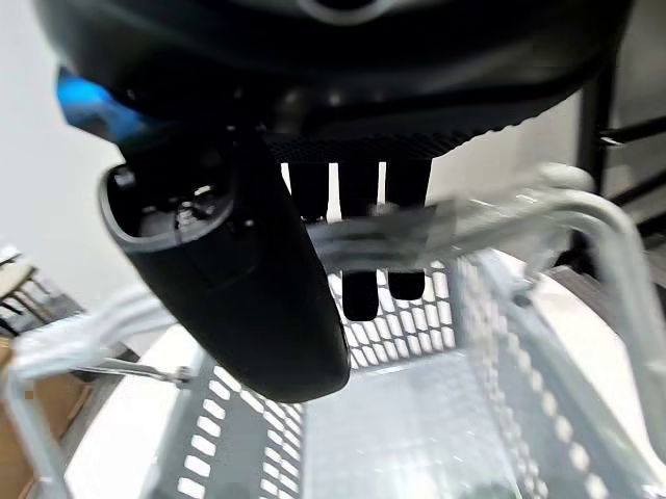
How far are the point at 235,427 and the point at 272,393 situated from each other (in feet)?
0.746

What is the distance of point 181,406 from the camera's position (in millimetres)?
240

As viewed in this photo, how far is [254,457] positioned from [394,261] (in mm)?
262

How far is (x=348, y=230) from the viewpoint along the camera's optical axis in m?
0.103

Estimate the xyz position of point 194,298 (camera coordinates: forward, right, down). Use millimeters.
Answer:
(60, -26, 7)

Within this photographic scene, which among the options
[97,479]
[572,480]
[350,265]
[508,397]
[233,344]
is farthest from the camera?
[97,479]

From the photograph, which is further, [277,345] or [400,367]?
[400,367]

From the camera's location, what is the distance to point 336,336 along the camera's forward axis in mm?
79

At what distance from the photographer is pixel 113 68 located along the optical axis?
0.047m

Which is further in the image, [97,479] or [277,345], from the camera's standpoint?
[97,479]

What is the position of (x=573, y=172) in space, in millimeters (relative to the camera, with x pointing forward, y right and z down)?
(116, 89, -32)

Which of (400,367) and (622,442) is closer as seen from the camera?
(622,442)

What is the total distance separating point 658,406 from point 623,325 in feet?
0.103

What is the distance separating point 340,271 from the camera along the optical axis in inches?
4.29

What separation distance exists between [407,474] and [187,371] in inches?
9.44

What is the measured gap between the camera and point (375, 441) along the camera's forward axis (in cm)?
35.7

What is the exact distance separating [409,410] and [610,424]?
25.5 centimetres

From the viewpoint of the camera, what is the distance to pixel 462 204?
105mm

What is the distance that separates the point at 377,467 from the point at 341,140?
1.211 ft

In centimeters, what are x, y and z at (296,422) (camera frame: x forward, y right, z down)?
(37.7, -4.3, 19.5)

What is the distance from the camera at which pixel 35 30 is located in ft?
1.642

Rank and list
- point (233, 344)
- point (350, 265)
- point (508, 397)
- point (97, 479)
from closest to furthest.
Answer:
point (233, 344) → point (350, 265) → point (508, 397) → point (97, 479)

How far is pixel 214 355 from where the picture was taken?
0.231 feet
